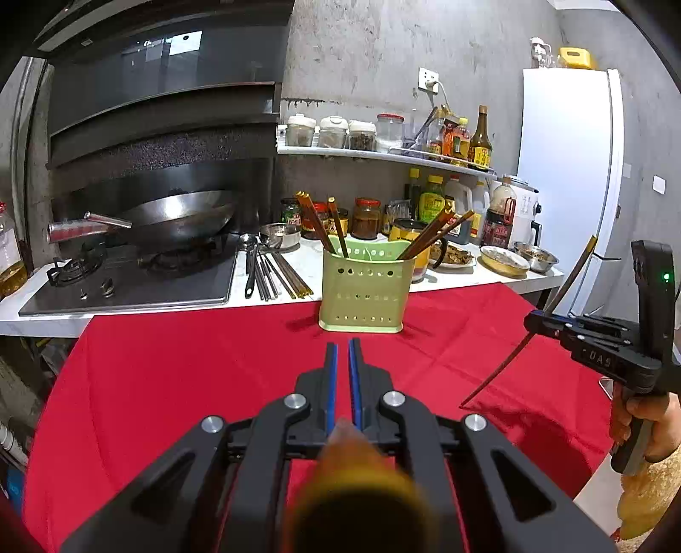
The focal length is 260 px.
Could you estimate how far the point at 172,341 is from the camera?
350 mm

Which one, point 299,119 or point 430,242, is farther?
point 299,119

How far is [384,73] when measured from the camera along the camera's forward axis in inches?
26.21

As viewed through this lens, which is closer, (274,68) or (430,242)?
(430,242)

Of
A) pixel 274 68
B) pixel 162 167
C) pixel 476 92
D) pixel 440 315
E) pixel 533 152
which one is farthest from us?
pixel 533 152

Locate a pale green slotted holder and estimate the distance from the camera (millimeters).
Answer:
(365, 294), 393 millimeters

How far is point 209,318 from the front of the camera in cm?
41.4

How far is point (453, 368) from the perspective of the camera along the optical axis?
1.165 feet

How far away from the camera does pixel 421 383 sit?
0.33 metres

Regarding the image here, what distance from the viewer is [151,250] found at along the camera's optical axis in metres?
0.48

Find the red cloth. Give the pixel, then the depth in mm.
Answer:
(192, 374), 302 mm

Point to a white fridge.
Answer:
[566, 178]

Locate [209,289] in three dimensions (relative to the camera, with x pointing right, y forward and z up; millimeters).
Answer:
(-267, 491, -6)

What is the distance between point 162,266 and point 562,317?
2.476ft

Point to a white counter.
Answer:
(52,320)

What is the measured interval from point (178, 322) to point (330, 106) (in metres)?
0.75

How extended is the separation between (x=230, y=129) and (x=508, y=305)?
0.90m

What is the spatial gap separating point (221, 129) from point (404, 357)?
78.2 centimetres

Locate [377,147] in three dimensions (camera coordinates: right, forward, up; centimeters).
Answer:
(11.5, 71.7, 42.6)

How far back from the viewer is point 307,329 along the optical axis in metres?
0.42

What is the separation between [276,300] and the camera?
49.4 cm

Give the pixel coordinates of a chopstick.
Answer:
(358,488)
